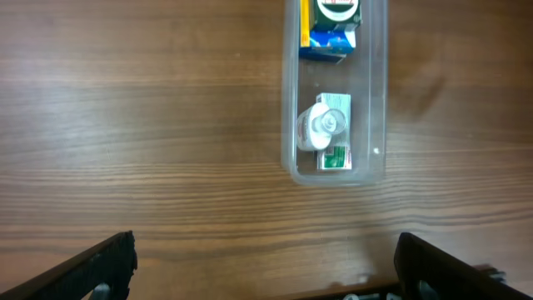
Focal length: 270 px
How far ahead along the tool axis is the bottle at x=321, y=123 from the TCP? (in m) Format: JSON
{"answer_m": 0.233}
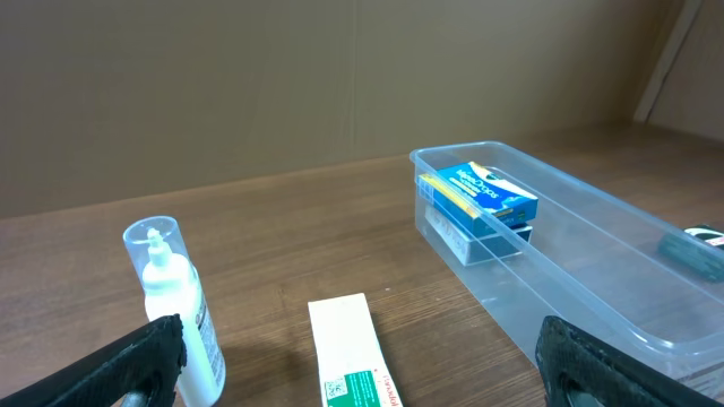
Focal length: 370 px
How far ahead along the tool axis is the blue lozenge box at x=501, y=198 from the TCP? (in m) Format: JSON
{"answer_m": 0.272}
